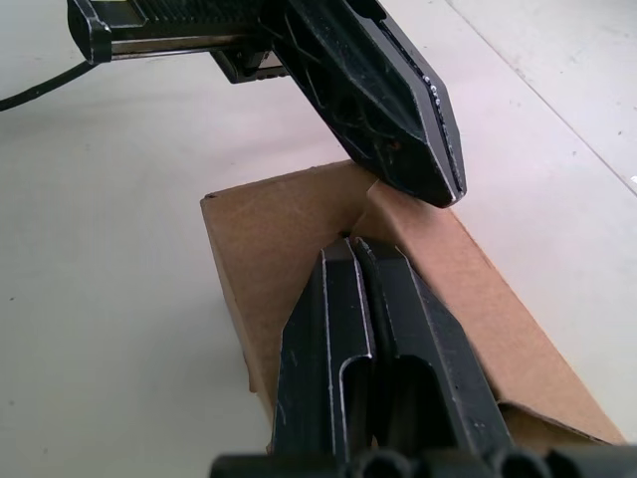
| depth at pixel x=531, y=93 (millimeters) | 268 |
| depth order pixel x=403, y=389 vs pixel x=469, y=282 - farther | pixel x=469, y=282 |
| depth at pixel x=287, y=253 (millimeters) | 104 |
